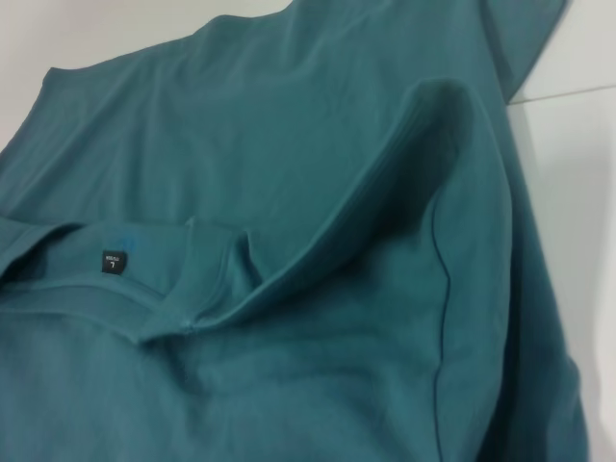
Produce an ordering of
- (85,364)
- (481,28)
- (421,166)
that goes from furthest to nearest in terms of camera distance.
(481,28), (85,364), (421,166)

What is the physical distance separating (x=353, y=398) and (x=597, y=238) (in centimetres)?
12.5

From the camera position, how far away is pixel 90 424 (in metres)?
0.299

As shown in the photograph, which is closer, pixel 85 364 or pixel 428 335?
pixel 428 335

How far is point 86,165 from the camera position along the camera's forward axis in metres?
0.485

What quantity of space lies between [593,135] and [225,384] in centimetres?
21.5

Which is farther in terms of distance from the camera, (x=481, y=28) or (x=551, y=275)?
(x=481, y=28)

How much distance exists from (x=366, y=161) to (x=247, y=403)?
0.508 feet

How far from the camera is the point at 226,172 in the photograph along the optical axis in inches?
15.59

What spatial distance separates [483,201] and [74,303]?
0.256 m

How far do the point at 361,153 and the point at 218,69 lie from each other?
0.201 meters

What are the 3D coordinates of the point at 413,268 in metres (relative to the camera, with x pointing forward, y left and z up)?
(0.274, -0.047, -0.016)

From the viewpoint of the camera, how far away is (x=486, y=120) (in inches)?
10.45

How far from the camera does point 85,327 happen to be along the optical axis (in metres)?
0.348

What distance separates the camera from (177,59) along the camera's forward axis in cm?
53.4

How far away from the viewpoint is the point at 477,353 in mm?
232

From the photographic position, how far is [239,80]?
467mm

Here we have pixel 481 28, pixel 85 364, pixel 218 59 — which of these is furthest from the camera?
pixel 218 59

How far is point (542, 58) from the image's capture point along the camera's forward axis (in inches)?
13.37

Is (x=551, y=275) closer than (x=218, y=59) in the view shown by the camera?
Yes

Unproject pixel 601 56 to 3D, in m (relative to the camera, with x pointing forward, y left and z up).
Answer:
(0.320, -0.156, 0.096)

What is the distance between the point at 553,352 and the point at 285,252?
0.481 ft

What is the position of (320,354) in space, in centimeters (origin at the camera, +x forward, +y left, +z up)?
(26.1, -0.3, -5.4)
